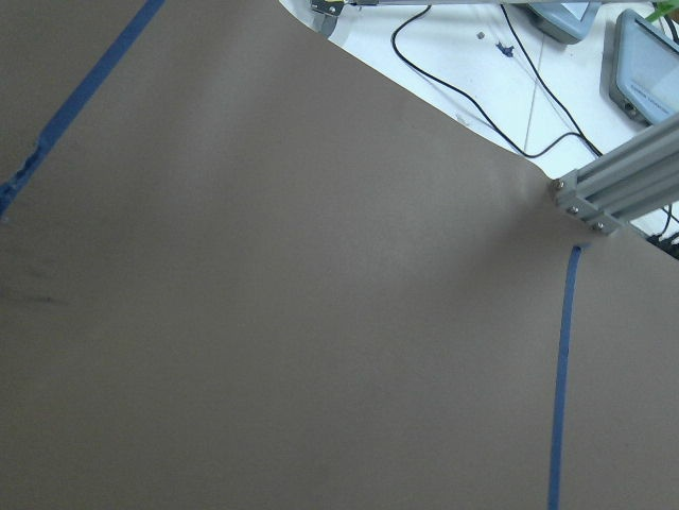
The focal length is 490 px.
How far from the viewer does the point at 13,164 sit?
27.9 centimetres

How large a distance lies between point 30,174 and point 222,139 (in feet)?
0.39

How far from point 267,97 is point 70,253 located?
17.7 cm

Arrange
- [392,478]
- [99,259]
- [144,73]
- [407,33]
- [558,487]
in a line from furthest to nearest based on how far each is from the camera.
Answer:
[407,33] → [558,487] → [144,73] → [392,478] → [99,259]

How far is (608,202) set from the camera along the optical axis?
0.43 meters

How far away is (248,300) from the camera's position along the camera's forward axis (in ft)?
1.01

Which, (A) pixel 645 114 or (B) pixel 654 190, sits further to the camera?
(A) pixel 645 114

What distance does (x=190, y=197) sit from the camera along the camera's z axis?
31.6 cm

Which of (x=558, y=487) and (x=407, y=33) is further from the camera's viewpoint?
(x=407, y=33)

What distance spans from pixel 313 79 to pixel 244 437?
26.9cm

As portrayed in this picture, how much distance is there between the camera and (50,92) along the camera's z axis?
0.30 m

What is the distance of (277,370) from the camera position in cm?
30.2

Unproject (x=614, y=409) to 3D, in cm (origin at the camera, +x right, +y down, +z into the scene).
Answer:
(22.7, 12.5, 40.6)

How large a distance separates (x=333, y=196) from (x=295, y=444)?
172 millimetres

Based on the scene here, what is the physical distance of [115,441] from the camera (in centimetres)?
25.4

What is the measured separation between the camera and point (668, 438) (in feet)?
1.38

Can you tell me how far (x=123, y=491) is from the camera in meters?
0.25

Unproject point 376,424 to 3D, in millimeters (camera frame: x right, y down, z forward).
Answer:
(23, 106, 316)

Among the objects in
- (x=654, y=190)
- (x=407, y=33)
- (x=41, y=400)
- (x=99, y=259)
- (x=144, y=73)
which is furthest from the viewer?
(x=407, y=33)

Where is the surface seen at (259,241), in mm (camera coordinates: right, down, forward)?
(-53, -11, 325)

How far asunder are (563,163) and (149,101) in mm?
539

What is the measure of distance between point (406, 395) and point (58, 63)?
1.016 feet

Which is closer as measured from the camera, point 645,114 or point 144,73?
point 144,73
